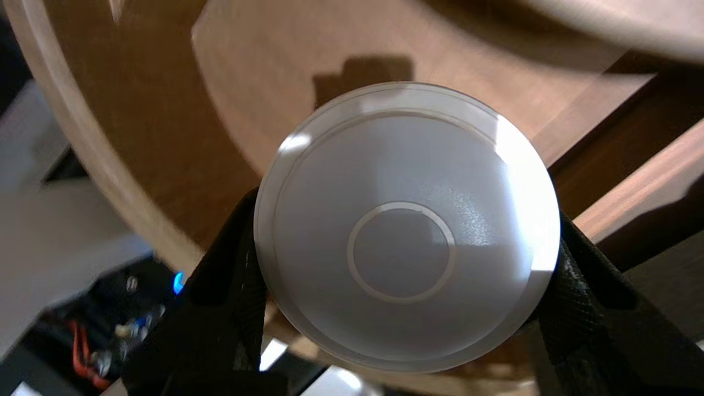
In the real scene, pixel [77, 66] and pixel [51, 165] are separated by 0.161 m, point to point.
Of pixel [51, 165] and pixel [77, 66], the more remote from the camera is pixel [51, 165].
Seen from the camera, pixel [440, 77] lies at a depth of 0.222 m.
